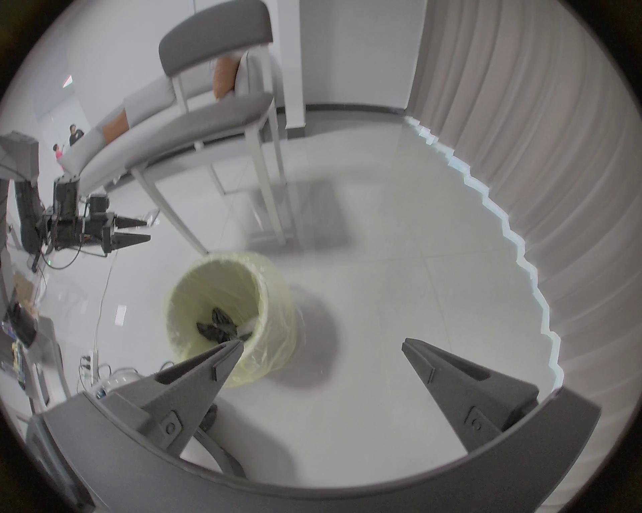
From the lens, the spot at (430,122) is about 1141 mm away.
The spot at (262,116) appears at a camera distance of 281 mm.
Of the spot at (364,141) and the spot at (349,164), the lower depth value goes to the spot at (349,164).
